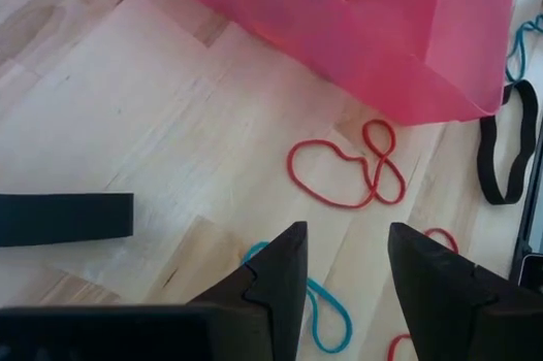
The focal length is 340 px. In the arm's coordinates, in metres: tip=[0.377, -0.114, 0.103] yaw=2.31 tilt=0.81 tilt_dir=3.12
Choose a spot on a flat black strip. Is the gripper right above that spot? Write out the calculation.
Flat black strip: at (59, 217)
Spot straight below the gripper: (240, 241)
Gap right in the picture ≈ -0.080 m
Gap up in the picture ≈ 0.008 m
Picture right, in the arm's axes = (cos(yaw), sin(yaw)) = (cos(2.31), sin(2.31)) = (-0.674, 0.739)
Picture up, in the arm's axes = (-sin(yaw), cos(yaw)) = (-0.739, -0.674)
Move = gap right * picture right + gap up * picture up = -0.080 * (-0.674, 0.739) + 0.008 * (-0.739, -0.674) = (0.048, -0.065) m
New position = tip + move = (0.377, -0.114) + (0.048, -0.065) = (0.425, -0.179) m
Length of the move = sqrt(0.048^2 + (-0.065)^2) = 0.081 m
Lined up (within 0.02 m)? 0.081 >= 0.02, so no
